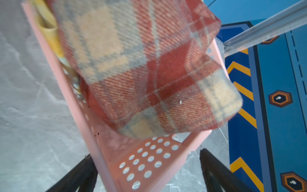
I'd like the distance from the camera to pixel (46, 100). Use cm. The depth is 13.8 centimeters.
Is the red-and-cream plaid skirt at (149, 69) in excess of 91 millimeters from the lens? no
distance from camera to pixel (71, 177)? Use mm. Its depth is about 65 millimeters.
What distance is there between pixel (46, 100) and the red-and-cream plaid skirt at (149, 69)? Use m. Approximately 0.154 meters.
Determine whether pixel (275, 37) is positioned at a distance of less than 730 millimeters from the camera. yes
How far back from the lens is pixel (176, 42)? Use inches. Around 2.5 inches.
